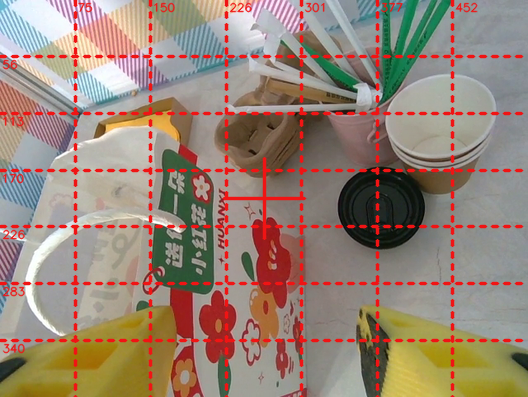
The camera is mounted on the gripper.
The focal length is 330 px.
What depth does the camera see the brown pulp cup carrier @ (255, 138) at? around 48.2 cm
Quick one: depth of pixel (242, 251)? around 27.6 cm
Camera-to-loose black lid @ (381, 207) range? around 37.0 cm
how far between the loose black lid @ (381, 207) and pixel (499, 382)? around 32.9 cm
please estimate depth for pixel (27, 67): around 77.9 cm
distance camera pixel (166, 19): around 61.3 cm
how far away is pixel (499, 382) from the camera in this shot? around 5.6 cm
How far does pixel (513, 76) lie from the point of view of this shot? around 39.0 cm
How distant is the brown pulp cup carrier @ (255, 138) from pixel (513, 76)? around 33.1 cm
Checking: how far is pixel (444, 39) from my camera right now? around 45.3 cm
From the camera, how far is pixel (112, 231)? around 29.5 cm
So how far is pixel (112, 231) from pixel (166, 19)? around 49.1 cm
